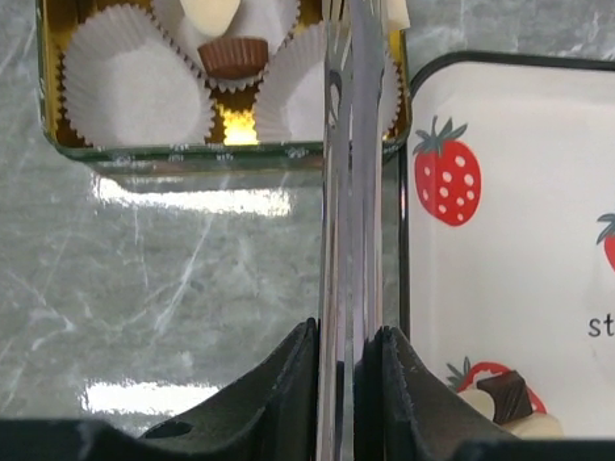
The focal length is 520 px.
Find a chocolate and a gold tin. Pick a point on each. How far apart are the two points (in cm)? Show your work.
Chocolate: at (230, 58), depth: about 26.5 cm
Gold tin: at (63, 5), depth: about 25.0 cm
Gap across the image: about 8.1 cm
Depth gap = 26.5 - 25.0 = 1.5 cm
Straight-line distance = sqrt(gap across the image^2 + depth gap^2) = sqrt(8.1^2 + 1.5^2) = 8.2 cm
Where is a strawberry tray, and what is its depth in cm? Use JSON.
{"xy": [598, 248], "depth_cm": 32.1}
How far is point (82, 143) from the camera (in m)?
0.25
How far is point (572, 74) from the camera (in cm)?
31.1
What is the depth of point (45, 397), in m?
0.27
